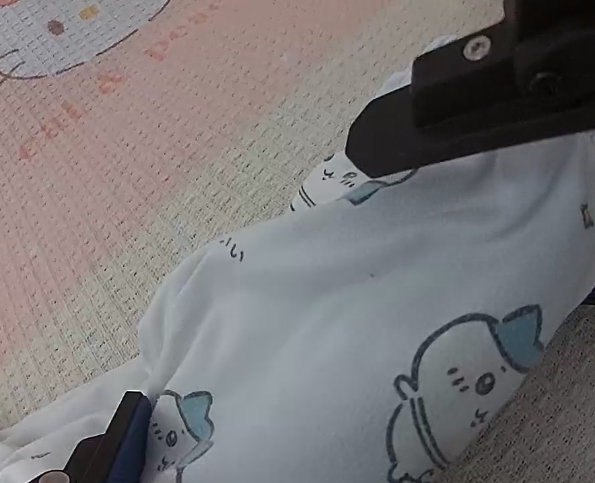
What's the camera's distance to the spot at (420, 418) in m? -> 0.066 metres
What's the camera's distance to the spot at (342, 450) in m? -> 0.069 metres
What's the camera's distance to the spot at (91, 459) in m? -> 0.077 metres
